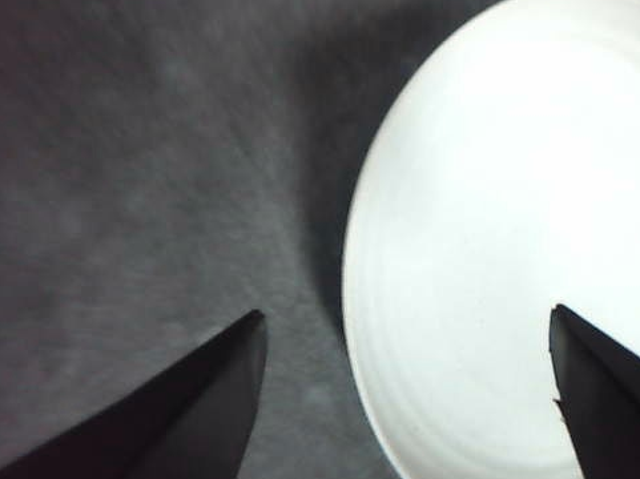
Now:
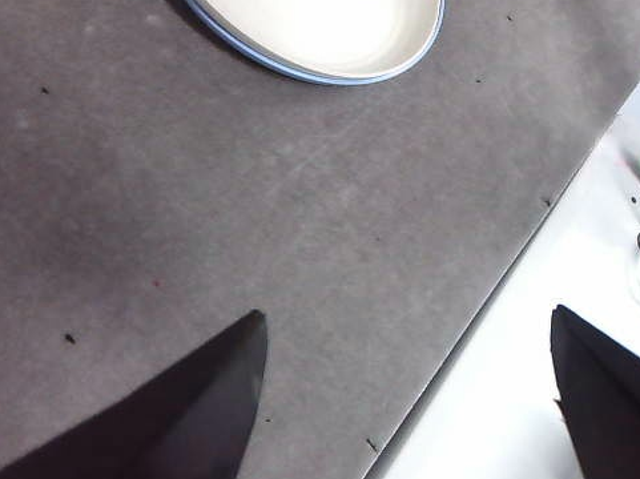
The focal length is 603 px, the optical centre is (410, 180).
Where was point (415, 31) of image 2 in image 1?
out of view
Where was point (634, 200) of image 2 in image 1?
out of view
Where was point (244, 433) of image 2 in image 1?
on the gripper
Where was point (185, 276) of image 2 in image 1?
out of view
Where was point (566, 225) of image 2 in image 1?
out of view
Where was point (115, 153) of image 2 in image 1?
out of view
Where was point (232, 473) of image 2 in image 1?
on the gripper
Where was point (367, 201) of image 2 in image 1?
out of view
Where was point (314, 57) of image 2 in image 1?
[542, 435]
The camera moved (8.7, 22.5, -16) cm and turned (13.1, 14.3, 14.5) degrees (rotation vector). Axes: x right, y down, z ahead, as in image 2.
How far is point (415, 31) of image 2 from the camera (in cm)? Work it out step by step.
Match in image 1: out of view, so can't triangulate
Depth by eye ≈ 42.6 cm
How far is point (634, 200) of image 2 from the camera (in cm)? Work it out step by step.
Match in image 1: out of view, so can't triangulate
Depth by eye ≈ 51.0 cm
